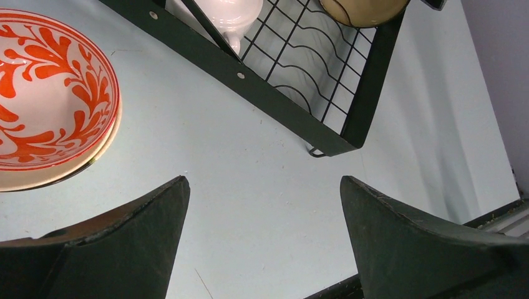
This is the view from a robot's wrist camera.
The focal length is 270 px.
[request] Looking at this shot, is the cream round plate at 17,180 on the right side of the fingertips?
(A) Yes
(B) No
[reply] B
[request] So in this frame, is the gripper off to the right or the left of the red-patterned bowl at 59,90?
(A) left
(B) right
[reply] B
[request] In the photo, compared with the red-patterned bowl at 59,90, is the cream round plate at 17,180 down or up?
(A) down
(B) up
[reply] A
